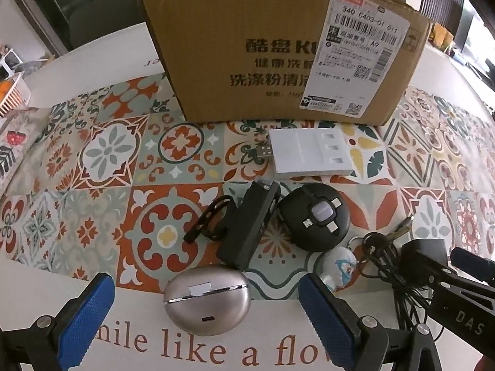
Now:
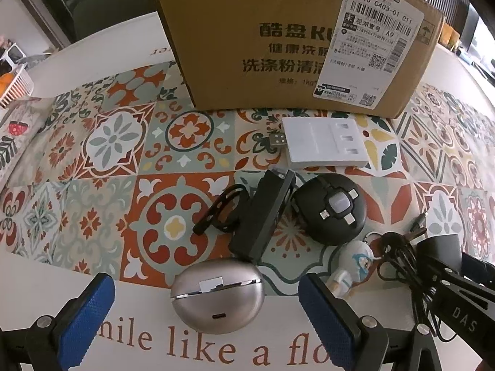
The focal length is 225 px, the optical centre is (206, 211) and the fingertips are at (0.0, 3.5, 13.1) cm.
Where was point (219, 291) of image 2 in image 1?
[210, 295]
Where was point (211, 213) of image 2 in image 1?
[201, 222]
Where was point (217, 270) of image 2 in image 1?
[206, 276]
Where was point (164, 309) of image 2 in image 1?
[157, 313]
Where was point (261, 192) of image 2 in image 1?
[247, 203]
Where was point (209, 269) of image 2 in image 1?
[199, 275]
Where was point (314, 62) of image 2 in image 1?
[300, 75]
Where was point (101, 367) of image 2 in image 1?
[100, 369]
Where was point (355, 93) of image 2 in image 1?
[341, 103]
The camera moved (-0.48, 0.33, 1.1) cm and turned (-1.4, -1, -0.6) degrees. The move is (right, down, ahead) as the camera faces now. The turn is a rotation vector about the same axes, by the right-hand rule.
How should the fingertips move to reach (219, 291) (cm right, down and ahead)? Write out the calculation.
Same point in image 1: (210, 295)
Lens distortion: small
Without the rotation = (210, 295) rotated by (1.4, 1, 0.6) degrees = (213, 289)
Disparity in x = 213 − 219 = -6 px, too small to triangulate
Depth by eye ≈ 13.2 cm
Right of the camera ≈ 0.8 cm
Down from the camera ≈ 4.9 cm
From the fingertips = (right, down, depth) − fingertips = (0.8, 4.9, 13.2) − (0.0, 3.5, 13.1) = (0.8, 1.4, 0.1) cm
If I closed now, would that point be between the fingertips? maybe
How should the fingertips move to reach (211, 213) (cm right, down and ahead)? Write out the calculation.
Same point in image 1: (201, 222)
Lens distortion: small
Without the rotation = (201, 222) rotated by (1.4, 1, 0.6) degrees = (205, 216)
Disparity in x = 205 − 211 = -6 px, too small to triangulate
Depth by eye ≈ 16.8 cm
Right of the camera = (x − centre x) × depth / focal length = (211 − 206) × 16.8 / 225 = 0.4 cm
Down from the camera = (y − centre y) × depth / focal length = (213 − 211) × 16.8 / 225 = 0.1 cm
From the fingertips = (right, down, depth) − fingertips = (0.4, 0.1, 16.8) − (0.0, 3.5, 13.1) = (0.4, -3.4, 3.7) cm
If I closed now, would that point be between the fingertips? no
